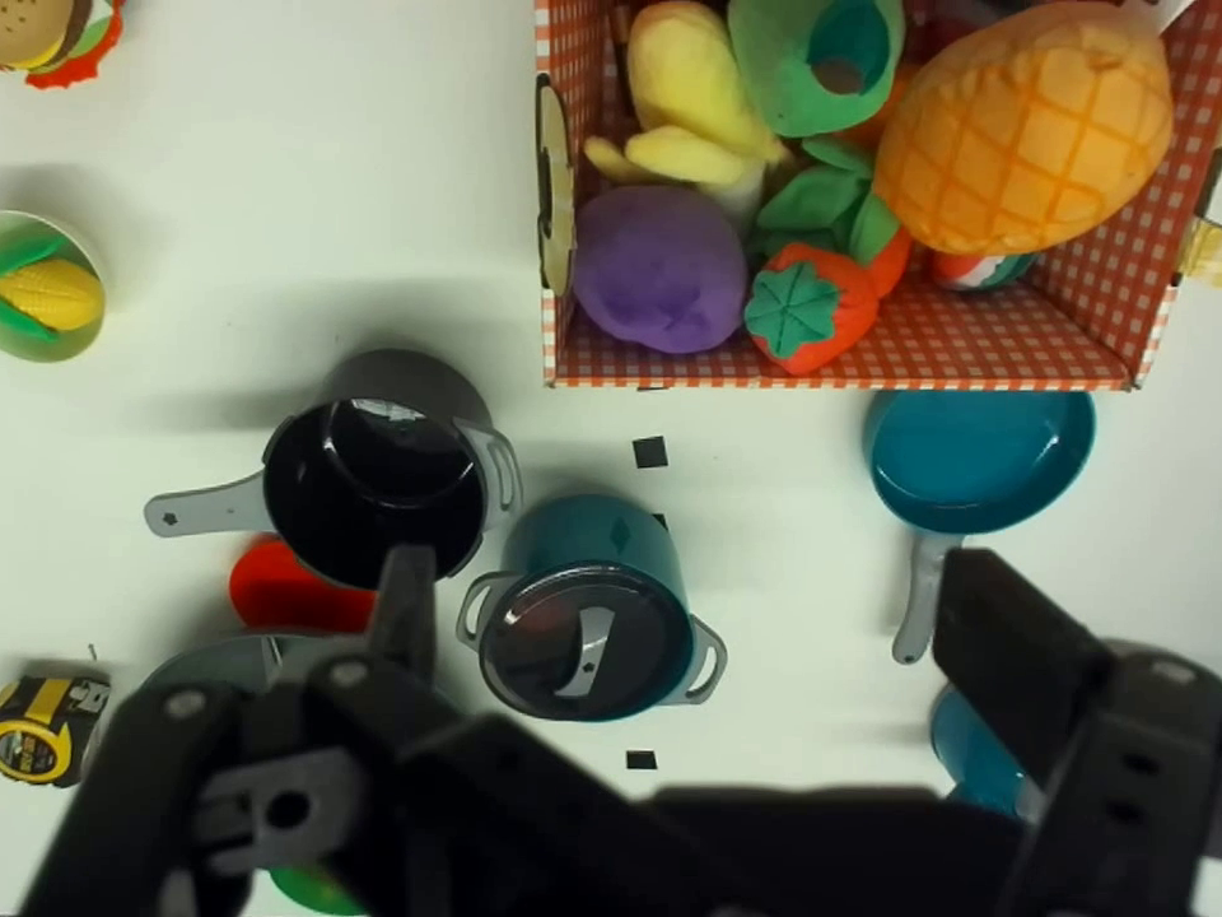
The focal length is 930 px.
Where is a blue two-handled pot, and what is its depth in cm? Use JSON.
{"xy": [595, 647], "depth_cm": 49.5}
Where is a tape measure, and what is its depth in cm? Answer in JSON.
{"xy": [46, 708], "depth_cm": 61.6}
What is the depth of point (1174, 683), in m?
0.11
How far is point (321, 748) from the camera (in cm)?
11.2
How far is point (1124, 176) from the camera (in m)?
0.32
